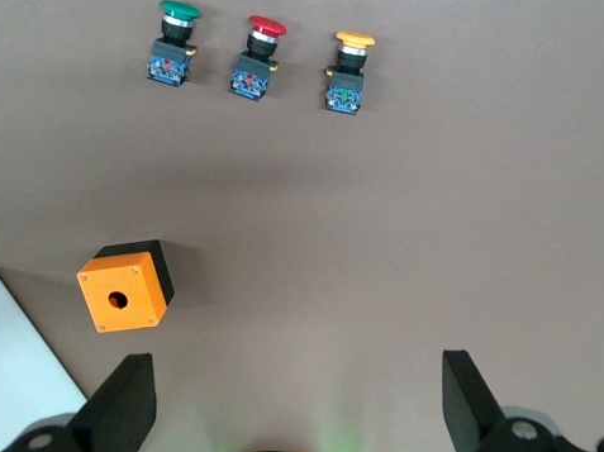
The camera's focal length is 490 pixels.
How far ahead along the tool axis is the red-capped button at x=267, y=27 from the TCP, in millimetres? 325 mm.
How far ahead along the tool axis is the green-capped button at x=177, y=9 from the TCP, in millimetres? 323 mm.
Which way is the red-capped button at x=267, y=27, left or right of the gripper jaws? Left.
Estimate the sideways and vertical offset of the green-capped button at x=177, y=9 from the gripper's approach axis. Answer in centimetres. Left by 13.1 cm, up by 18.7 cm.
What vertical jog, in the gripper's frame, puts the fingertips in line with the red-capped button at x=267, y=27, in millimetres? Up by 171 mm.
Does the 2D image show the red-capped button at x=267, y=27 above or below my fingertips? Above.
